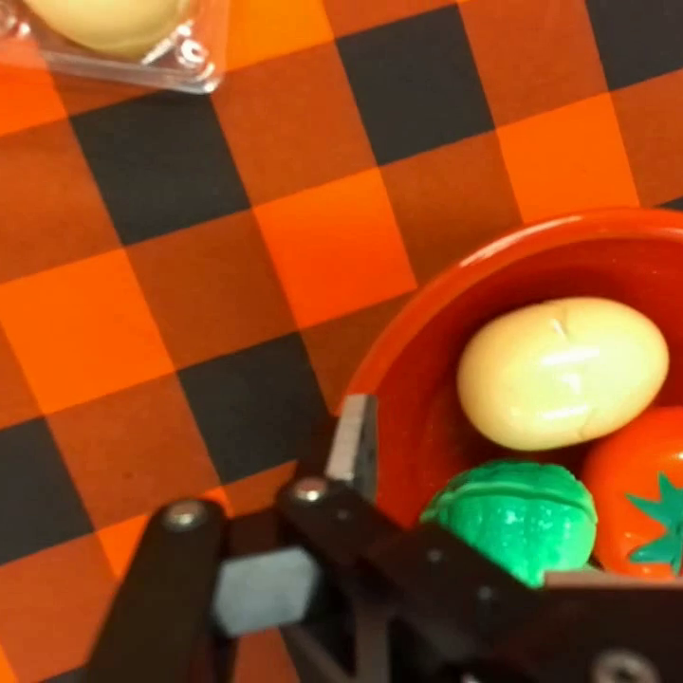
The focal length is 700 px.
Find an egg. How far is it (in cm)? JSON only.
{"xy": [565, 361], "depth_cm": 19.9}
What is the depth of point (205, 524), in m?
0.105
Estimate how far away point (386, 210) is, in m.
0.225
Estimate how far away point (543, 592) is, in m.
0.086
